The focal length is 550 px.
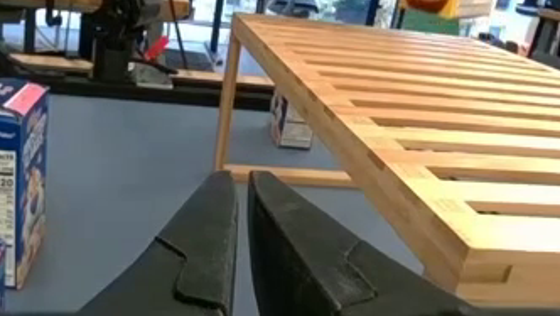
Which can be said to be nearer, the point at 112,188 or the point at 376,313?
the point at 376,313

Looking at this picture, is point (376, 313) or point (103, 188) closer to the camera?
point (376, 313)

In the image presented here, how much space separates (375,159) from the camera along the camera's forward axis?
22.0 centimetres

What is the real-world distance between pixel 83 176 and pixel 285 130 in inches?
10.11

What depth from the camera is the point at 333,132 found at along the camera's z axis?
0.854 feet

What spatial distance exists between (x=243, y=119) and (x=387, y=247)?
31.4 cm

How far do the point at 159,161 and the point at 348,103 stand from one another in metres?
0.34

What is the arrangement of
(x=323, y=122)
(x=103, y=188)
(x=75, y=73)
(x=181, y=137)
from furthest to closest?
1. (x=75, y=73)
2. (x=181, y=137)
3. (x=103, y=188)
4. (x=323, y=122)

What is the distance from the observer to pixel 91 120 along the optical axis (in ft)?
2.12

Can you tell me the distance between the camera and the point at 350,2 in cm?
424.5

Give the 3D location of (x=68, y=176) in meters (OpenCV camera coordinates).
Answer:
(-0.201, 0.018, 0.502)

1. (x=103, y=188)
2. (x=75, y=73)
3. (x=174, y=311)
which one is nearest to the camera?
(x=174, y=311)

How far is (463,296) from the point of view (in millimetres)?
169

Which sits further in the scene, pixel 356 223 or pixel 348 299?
pixel 356 223

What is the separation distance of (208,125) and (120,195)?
0.23 metres

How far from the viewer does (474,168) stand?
225 mm

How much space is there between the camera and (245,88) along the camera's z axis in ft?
2.65

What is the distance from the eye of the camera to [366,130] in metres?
0.24

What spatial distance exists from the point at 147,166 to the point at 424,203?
0.41 metres

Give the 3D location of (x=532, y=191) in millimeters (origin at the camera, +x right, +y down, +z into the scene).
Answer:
(88, 11, 212)

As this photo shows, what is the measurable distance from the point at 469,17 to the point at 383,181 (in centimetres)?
32.6

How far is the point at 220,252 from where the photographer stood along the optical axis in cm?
7.2

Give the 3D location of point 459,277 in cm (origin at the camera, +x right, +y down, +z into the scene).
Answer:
(4.9, 3.3, 16.7)
